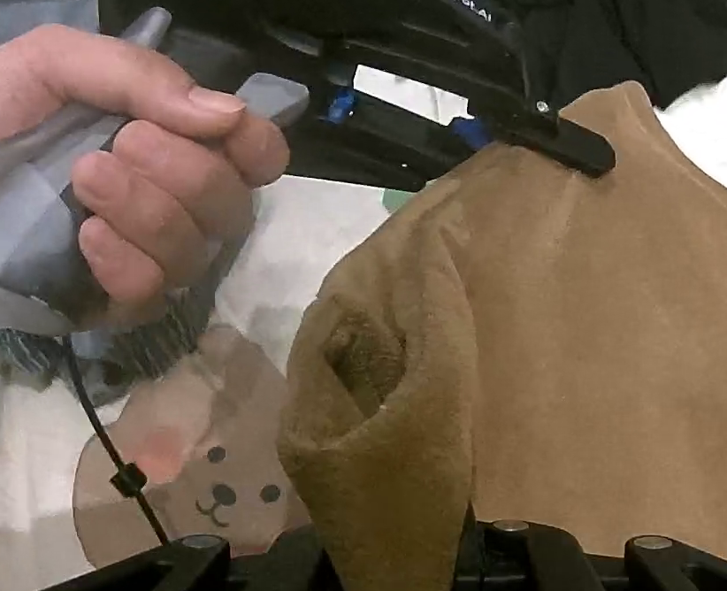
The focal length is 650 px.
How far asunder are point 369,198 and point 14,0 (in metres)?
0.412

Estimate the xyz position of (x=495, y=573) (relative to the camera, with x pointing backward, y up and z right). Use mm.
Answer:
(-87, -40, 19)

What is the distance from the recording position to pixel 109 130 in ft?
0.605

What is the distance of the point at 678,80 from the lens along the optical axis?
0.437 m

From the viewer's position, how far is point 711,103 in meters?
0.432

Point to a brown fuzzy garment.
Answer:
(656, 377)

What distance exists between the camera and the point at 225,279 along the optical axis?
46.2 cm

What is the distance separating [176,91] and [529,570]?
16.0cm

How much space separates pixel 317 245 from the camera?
1.497 feet

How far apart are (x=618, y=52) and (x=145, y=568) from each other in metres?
0.497

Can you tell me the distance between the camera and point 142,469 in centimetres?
36.8

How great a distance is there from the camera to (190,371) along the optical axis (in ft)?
1.355

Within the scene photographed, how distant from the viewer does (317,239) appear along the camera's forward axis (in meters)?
0.460

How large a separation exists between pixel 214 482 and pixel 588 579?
12.00 inches

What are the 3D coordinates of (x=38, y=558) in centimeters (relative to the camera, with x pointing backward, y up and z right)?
(-33.7, -15.4, -20.0)
